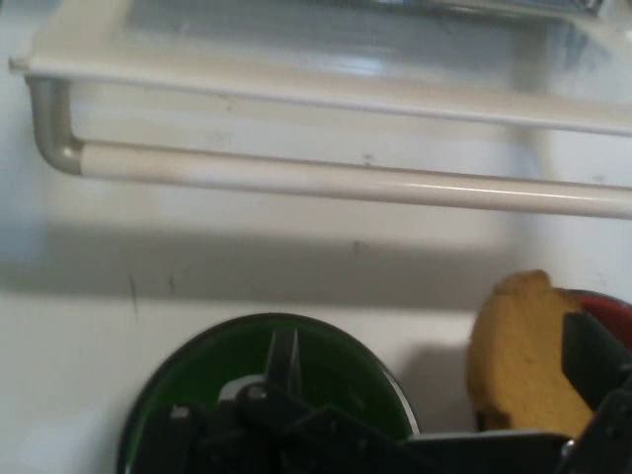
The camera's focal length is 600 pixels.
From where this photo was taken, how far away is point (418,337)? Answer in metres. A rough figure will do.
0.43 m
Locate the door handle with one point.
(347,178)
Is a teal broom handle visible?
no
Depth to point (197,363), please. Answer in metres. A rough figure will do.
0.36 m
